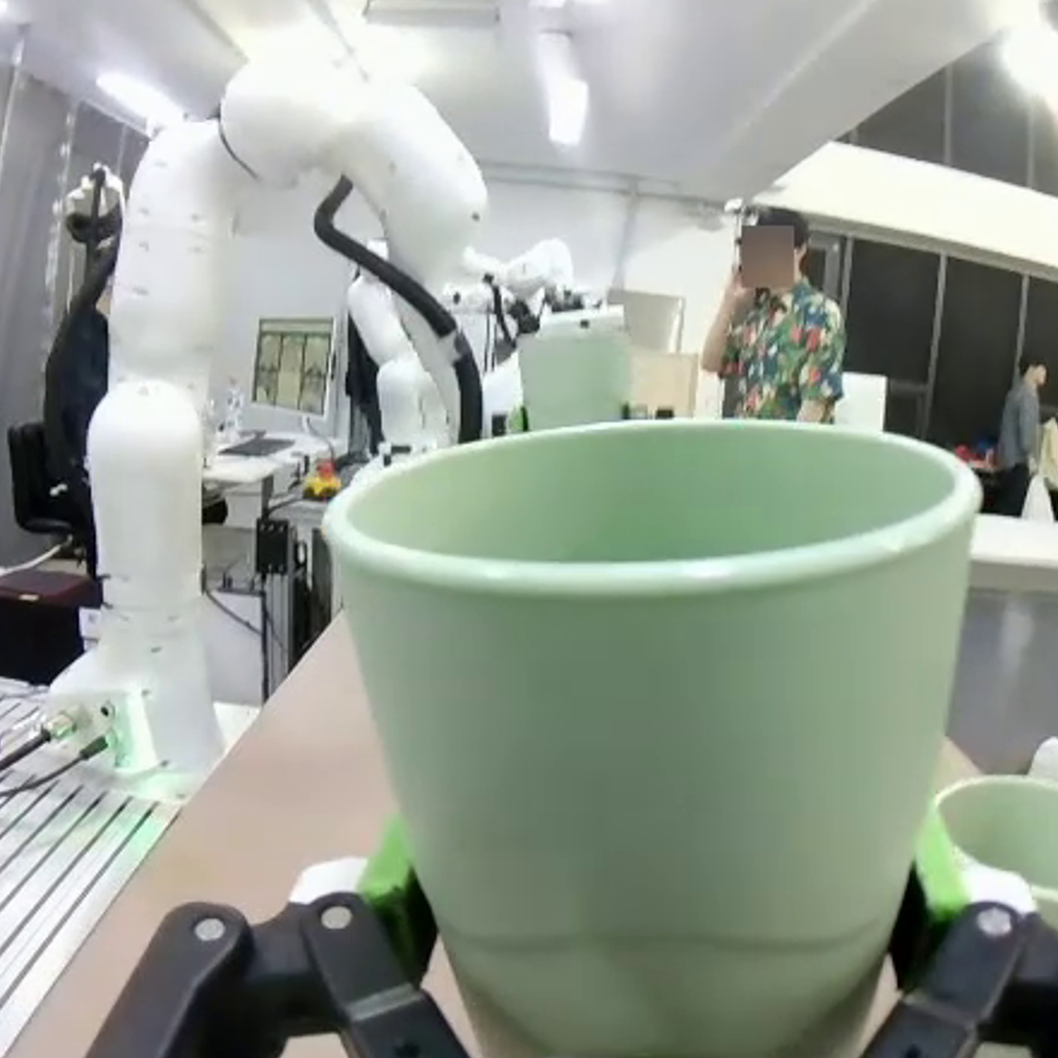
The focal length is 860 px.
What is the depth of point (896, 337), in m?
5.640
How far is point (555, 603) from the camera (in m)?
0.070
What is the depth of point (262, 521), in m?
2.309
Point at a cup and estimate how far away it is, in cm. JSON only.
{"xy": [653, 644], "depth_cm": 7.0}
